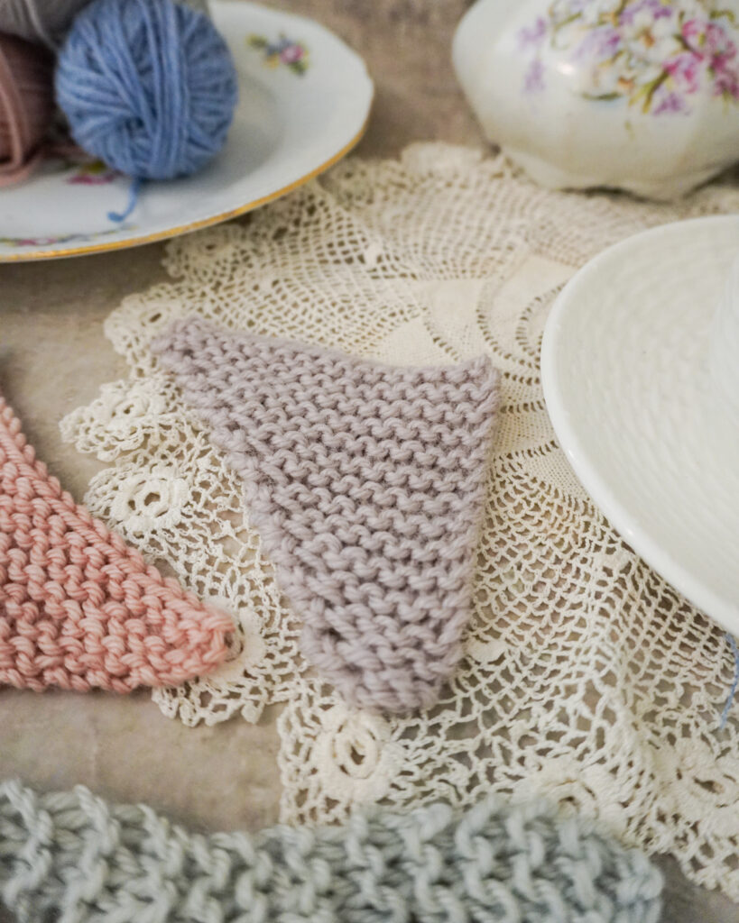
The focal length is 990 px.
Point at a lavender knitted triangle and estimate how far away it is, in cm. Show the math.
Location: (355, 495)
Opposite edges: (272, 340), (446, 678)
Size in pixels = √((446 − 272)² + (678 − 340)²) = 380 px
Actual size ≈ 11.0 cm
Distance = focal length × actual size / size in pixels = 990 × 11.0 / 380 = 28.7 cm
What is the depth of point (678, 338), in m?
0.31
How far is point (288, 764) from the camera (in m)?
0.26
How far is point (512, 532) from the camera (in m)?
0.29
